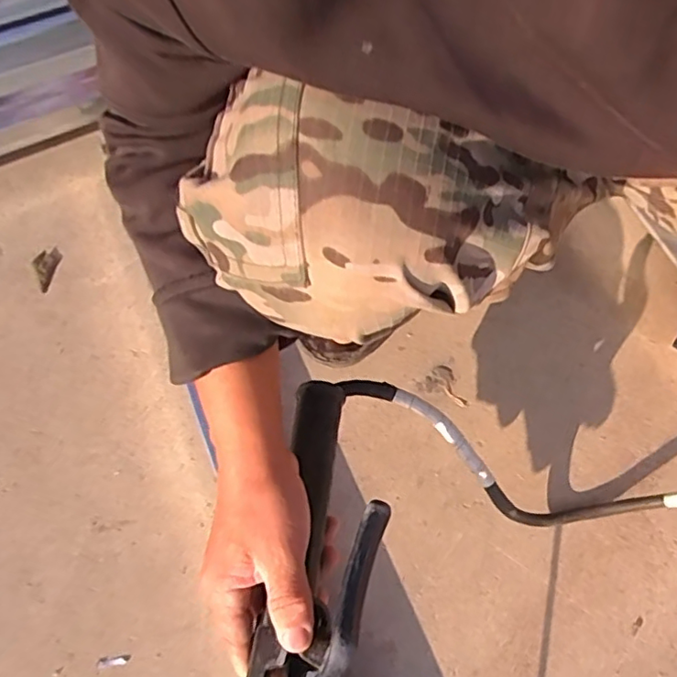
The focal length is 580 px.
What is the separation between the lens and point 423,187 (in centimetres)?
24.2

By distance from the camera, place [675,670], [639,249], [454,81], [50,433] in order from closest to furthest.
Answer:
[454,81] < [675,670] < [50,433] < [639,249]

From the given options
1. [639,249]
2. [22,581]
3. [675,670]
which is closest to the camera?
[675,670]

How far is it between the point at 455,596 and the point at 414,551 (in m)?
0.053

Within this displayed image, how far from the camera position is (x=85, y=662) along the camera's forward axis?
48.5 cm

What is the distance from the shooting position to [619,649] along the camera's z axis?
0.454 meters

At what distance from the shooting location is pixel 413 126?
9.66 inches

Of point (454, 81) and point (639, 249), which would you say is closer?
point (454, 81)

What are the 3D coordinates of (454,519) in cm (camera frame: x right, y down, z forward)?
(10.9, 17.0, 51.9)

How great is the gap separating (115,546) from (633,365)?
21.24 inches

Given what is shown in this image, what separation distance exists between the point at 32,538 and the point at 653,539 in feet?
1.864

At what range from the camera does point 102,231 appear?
71.5 cm

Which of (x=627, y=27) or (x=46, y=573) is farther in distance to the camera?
(x=46, y=573)

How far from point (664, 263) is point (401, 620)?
49.0 centimetres

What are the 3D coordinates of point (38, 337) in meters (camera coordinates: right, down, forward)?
(-0.308, 0.003, 0.651)

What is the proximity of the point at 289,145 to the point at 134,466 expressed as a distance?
421 millimetres

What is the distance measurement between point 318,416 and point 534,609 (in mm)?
261

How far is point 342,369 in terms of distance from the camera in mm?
594

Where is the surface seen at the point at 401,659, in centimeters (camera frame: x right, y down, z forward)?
(5.4, 27.2, 46.5)

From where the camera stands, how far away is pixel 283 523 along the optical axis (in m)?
0.338

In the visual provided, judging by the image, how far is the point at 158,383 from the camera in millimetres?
616

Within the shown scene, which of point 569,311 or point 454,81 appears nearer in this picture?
point 454,81

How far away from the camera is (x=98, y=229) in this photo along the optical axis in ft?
2.354
